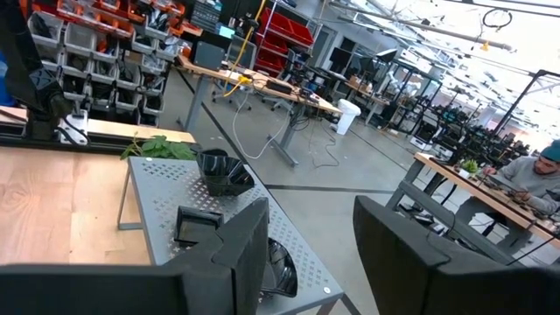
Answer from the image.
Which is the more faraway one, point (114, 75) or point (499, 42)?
point (499, 42)
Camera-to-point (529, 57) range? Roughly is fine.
13 feet
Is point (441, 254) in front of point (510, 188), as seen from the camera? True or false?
true
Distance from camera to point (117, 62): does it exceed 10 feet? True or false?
false
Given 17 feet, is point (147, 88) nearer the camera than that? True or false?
true
